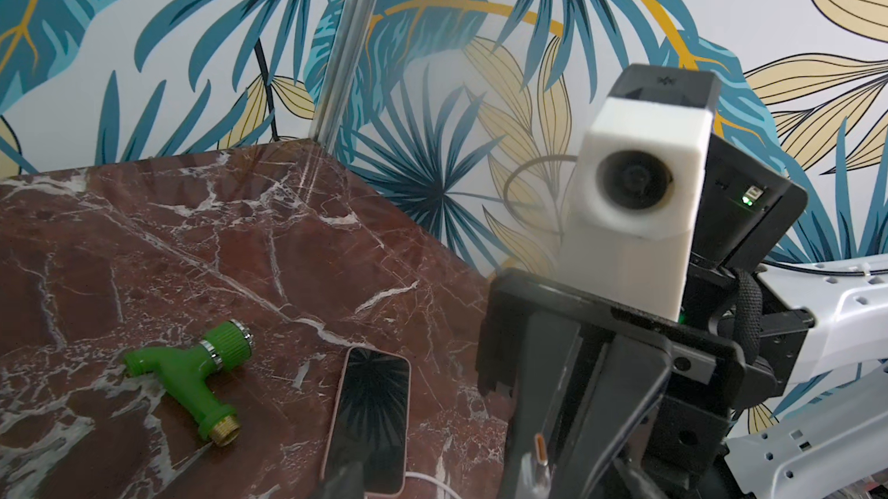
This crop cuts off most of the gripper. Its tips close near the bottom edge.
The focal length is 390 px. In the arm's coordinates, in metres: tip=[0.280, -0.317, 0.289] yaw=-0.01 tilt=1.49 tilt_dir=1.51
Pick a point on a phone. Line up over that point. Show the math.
Phone: pixel (373, 393)
Going straight down, the gripper lands: below the image
Error right in the image ≈ 0.013 m
Error up in the image ≈ 0.223 m
Image right, in the arm's axes = (cos(yaw), sin(yaw)) = (cos(-0.01), sin(-0.01)) = (1.000, -0.010)
Image up, in the arm's axes = (-sin(yaw), cos(yaw)) = (0.010, 1.000)
Move = error right × image right + error up × image up = 0.013 × (1.000, -0.010) + 0.223 × (0.010, 1.000) = (0.015, 0.223) m
New position = tip + move = (0.280, -0.317) + (0.015, 0.223) = (0.295, -0.094) m
Distance to move = √(0.015² + 0.223²) = 0.224 m
Lined up to begin with (within 0.02 m)? 0.224 ≥ 0.02, so no
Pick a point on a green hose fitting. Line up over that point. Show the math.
Green hose fitting: pixel (184, 366)
Going straight down, the gripper lands: below the image
Error right in the image ≈ -0.147 m
Error up in the image ≈ 0.176 m
Image right, in the arm's axes = (cos(yaw), sin(yaw)) = (cos(-0.01), sin(-0.01)) = (1.000, -0.010)
Image up, in the arm's axes = (-sin(yaw), cos(yaw)) = (0.010, 1.000)
Move = error right × image right + error up × image up = -0.147 × (1.000, -0.010) + 0.176 × (0.010, 1.000) = (-0.145, 0.177) m
New position = tip + move = (0.280, -0.317) + (-0.145, 0.177) = (0.135, -0.140) m
Distance to move = √((-0.145)² + 0.177²) = 0.229 m
Lined up to begin with (within 0.02 m)? 0.229 ≥ 0.02, so no
